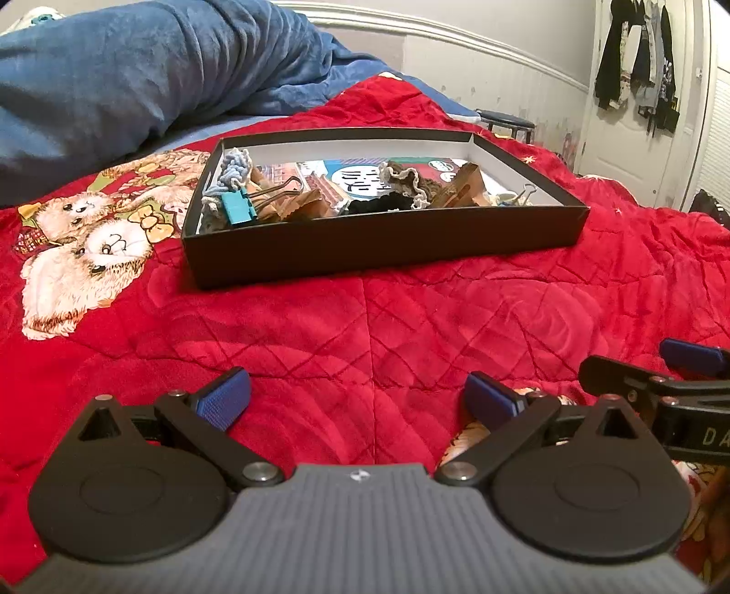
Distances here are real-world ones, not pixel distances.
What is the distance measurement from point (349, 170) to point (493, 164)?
182mm

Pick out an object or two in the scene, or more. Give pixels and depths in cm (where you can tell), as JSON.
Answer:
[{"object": "shallow black box", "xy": [379, 242], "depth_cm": 21.4}, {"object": "grey crocheted strip", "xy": [406, 181], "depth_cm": 26.3}, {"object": "red quilt", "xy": [365, 329], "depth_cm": 18.5}, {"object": "teal binder clip", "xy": [237, 208], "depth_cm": 18.9}, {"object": "rumpled blue blanket", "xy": [137, 78], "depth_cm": 35.2}, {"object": "black scrunchie-like band", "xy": [379, 206]}]

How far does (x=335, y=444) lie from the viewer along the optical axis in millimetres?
131

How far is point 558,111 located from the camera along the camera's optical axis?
199.1 cm

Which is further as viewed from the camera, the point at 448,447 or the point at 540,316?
the point at 540,316

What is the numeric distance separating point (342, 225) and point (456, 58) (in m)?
1.626

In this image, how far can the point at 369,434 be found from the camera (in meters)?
0.136

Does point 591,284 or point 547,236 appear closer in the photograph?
point 591,284

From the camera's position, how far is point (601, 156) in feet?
7.428

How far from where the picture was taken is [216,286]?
20.4 centimetres

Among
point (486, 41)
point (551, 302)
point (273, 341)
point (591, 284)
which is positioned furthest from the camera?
point (486, 41)

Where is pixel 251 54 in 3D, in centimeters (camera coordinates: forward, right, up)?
(53.1, -21.9, 47.1)

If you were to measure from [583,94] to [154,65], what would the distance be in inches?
121.19

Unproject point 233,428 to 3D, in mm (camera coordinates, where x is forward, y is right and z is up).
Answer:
(130, -55, -59)

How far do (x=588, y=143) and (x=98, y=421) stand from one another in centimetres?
337.1

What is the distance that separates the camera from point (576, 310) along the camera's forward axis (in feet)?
0.653

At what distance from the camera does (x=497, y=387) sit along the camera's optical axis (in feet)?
0.381

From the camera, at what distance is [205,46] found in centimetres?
43.0
